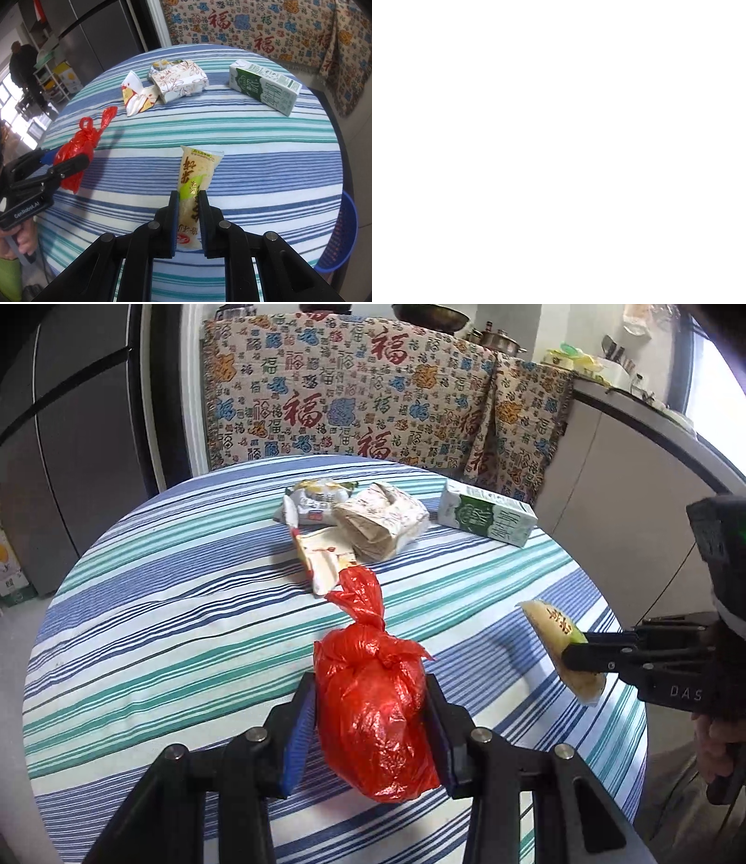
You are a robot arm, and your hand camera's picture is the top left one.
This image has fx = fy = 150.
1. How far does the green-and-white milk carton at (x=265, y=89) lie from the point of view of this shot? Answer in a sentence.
In this image, the depth of the green-and-white milk carton at (x=265, y=89) is roughly 197 millimetres.
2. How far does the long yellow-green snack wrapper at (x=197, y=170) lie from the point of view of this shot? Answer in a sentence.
In this image, the depth of the long yellow-green snack wrapper at (x=197, y=170) is roughly 120 millimetres.
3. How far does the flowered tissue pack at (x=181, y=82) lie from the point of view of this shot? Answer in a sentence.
In this image, the depth of the flowered tissue pack at (x=181, y=82) is roughly 219 millimetres.
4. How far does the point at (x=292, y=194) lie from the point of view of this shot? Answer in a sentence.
In this image, the depth of the point at (x=292, y=194) is roughly 140 millimetres.
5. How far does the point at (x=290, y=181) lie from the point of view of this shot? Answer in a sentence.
In this image, the depth of the point at (x=290, y=181) is roughly 149 millimetres.
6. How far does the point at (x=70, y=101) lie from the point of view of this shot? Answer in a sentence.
In this image, the depth of the point at (x=70, y=101) is roughly 380 millimetres.
